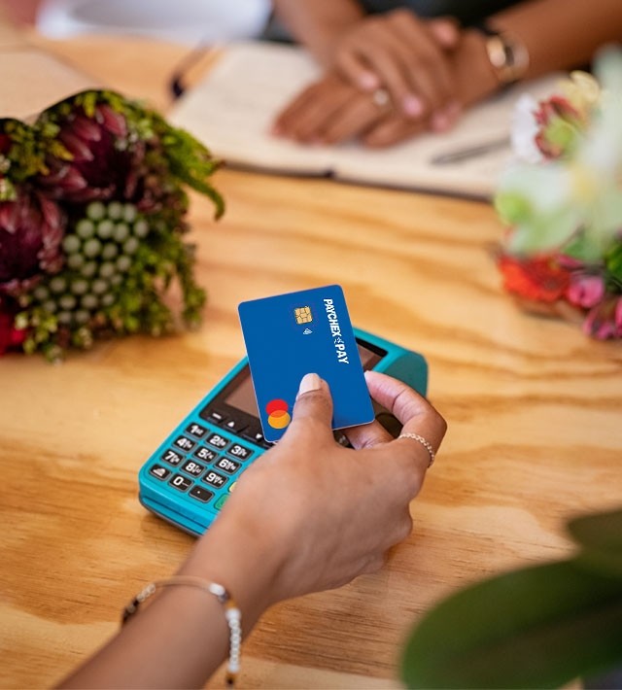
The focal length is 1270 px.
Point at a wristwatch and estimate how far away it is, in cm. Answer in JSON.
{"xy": [504, 54], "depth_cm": 113.9}
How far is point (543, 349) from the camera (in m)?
0.89
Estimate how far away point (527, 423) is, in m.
0.83
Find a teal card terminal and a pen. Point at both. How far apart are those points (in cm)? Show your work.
Teal card terminal: at (241, 439), depth ~ 76.5 cm
Pen: at (470, 152), depth ~ 105.1 cm
Difference across the image ~ 27.8 cm
Depth difference = 105.1 - 76.5 = 28.6 cm
Distance = sqrt(difference across the image**2 + depth difference**2) = sqrt(27.8**2 + 28.6**2) = 39.9 cm
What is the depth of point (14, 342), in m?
0.86
